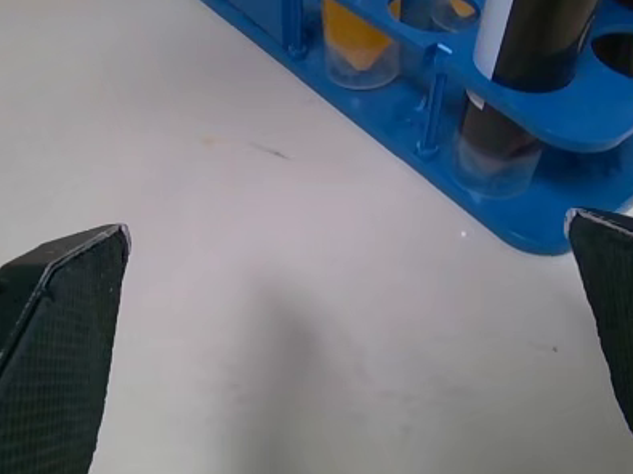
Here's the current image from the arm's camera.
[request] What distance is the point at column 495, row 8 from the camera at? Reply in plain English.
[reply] The camera is separated from the point at column 495, row 8 by 16cm.
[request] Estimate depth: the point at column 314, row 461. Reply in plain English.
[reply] The camera is separated from the point at column 314, row 461 by 15cm.
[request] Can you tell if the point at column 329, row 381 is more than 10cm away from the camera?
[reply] yep
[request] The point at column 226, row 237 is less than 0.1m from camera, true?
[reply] nope
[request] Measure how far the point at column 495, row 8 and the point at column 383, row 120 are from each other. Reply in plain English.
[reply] In the real scene, the point at column 495, row 8 and the point at column 383, row 120 are separated by 7cm, point to point.
